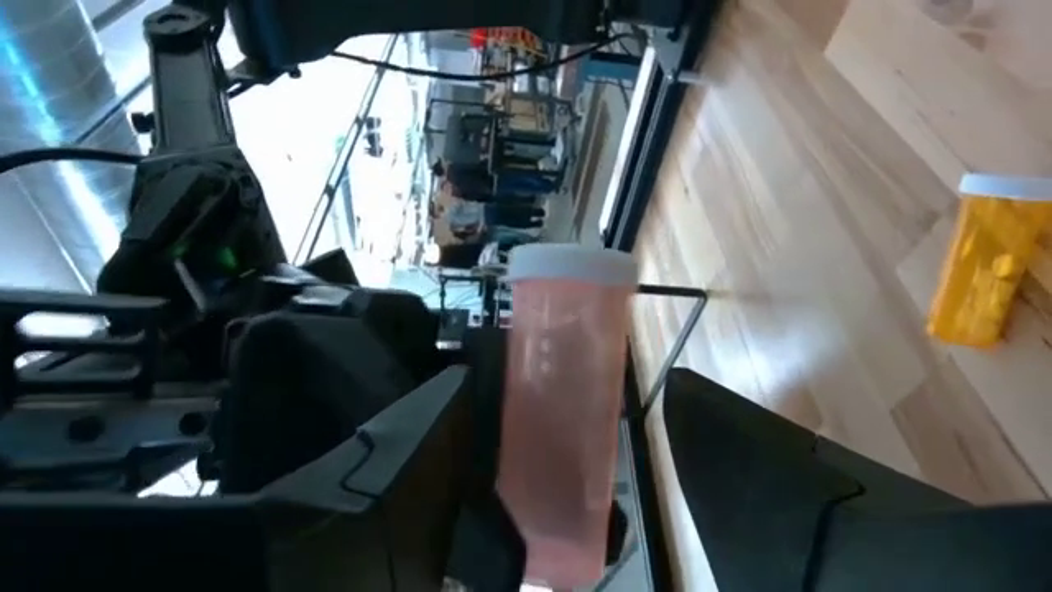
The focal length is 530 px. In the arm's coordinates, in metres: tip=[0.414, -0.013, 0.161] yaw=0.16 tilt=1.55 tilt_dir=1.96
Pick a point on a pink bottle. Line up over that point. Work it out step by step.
Pink bottle: at (571, 280)
Spot straight below the gripper: (578, 393)
Offset right in the picture ≈ 0.023 m
Offset up in the picture ≈ 0.005 m
Picture right, in the arm's axes = (cos(yaw), sin(yaw)) = (cos(0.16), sin(0.16)) = (0.987, 0.159)
Picture up, in the arm's axes = (-sin(yaw), cos(yaw)) = (-0.159, 0.987)
Move = offset right × picture right + offset up × picture up = 0.023 × (0.987, 0.159) + 0.005 × (-0.159, 0.987) = (0.022, 0.009) m
Target = tip + move = (0.414, -0.013) + (0.022, 0.009) = (0.436, -0.004) m
Distance to move = √(0.022² + 0.009²) = 0.024 m
Lined up already (within 0.02 m)? 0.024 ≥ 0.02, so no
